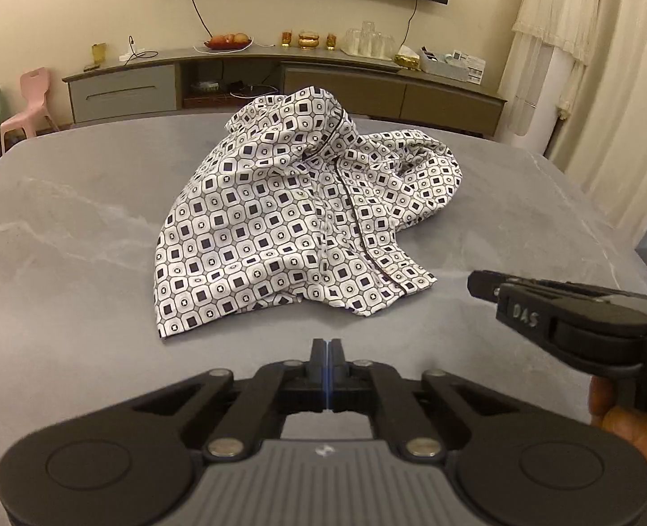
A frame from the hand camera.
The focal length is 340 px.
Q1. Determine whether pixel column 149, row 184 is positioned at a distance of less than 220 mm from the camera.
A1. No

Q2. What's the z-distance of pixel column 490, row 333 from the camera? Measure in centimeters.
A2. About 27.1 cm

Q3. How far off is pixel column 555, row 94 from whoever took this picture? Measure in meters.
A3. About 1.274 m

